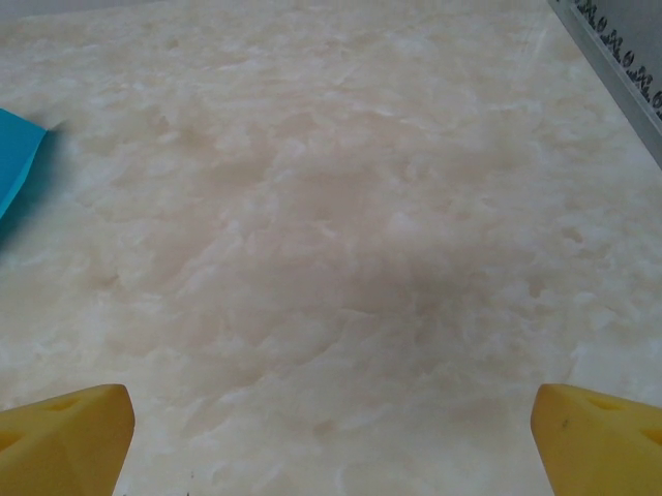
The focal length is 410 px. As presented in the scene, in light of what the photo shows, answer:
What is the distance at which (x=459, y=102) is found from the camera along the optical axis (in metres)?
0.330

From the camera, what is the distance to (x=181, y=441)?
0.213 metres

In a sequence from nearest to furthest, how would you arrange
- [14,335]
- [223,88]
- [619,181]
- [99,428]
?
[99,428] → [14,335] → [619,181] → [223,88]

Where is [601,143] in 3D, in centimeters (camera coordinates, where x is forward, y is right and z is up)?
(29.9, 20.1, 8.1)

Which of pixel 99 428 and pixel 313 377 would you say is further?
pixel 313 377

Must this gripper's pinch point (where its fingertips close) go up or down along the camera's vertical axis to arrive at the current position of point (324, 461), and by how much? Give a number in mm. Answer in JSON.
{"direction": "down", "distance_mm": 70}

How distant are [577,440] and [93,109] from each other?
41.1 centimetres

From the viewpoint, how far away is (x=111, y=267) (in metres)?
0.271

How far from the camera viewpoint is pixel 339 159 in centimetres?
30.6

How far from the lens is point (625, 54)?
0.365 metres

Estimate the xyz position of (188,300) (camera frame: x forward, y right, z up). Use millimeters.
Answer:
(255, -89, -30)

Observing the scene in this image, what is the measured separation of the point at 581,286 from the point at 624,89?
20.2 cm

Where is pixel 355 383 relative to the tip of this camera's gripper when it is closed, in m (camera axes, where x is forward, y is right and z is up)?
(0.130, 0.013, -0.037)

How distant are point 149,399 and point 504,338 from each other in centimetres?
20.3

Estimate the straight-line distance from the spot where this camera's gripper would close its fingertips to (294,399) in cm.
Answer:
13.7

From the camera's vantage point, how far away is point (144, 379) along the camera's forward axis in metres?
0.231

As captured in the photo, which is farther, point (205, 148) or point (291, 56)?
point (291, 56)

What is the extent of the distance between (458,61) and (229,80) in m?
0.205

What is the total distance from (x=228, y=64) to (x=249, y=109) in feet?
0.224

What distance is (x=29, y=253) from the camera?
0.280 metres

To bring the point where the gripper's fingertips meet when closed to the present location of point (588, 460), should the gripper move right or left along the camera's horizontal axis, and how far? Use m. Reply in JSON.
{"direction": "right", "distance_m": 0.048}

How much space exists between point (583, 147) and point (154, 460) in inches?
13.68

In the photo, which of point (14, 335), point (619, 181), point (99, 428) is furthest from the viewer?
point (619, 181)

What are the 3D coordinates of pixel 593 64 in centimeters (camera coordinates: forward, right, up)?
(35.0, 22.8, 16.4)

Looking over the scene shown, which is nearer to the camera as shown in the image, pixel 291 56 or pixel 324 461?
pixel 324 461

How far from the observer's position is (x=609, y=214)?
0.879 ft

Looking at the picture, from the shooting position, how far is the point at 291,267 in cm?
26.2
